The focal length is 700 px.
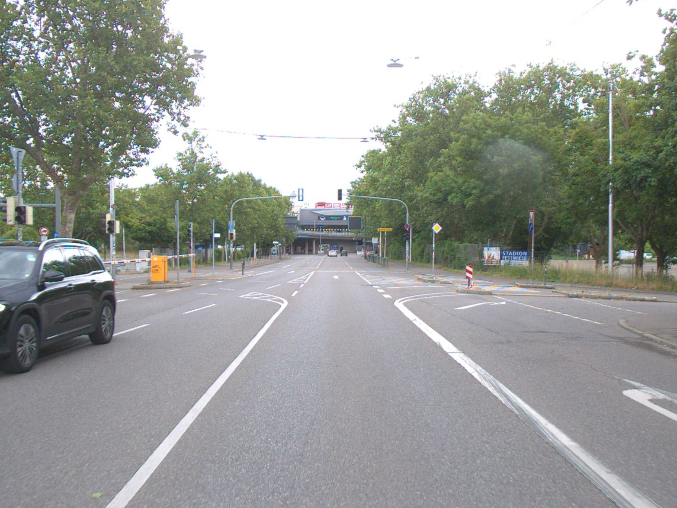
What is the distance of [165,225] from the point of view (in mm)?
51455

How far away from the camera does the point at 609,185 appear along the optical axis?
39363mm

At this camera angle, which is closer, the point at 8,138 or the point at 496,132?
the point at 8,138

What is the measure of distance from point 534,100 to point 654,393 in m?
56.7

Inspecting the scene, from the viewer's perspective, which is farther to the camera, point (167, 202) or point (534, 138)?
point (167, 202)

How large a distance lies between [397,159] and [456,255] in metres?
18.2

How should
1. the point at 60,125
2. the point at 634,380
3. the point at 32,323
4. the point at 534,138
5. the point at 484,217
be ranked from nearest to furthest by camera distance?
the point at 634,380 → the point at 32,323 → the point at 60,125 → the point at 534,138 → the point at 484,217

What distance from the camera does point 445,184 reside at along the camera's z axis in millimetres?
50634

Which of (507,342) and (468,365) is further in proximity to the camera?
(507,342)

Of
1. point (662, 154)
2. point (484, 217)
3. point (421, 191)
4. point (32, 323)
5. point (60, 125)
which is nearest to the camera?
point (32, 323)

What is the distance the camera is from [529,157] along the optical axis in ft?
149

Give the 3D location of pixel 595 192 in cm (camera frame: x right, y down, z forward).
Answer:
(1713, -390, 4623)

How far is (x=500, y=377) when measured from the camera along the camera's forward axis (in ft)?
28.2

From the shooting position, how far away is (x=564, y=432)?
5987 millimetres

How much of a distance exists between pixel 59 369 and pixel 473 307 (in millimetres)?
12915

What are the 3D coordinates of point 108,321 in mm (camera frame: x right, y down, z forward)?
(-3889, 1092, 11909)

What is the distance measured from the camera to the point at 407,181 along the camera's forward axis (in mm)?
63430

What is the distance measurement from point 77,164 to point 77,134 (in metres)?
1.38

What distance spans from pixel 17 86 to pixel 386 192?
43651mm

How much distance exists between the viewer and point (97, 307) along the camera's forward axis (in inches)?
449

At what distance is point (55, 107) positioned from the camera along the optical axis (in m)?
28.7

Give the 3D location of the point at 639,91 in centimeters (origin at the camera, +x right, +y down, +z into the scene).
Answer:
(1717, -884, 3955)

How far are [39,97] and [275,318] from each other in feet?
68.5
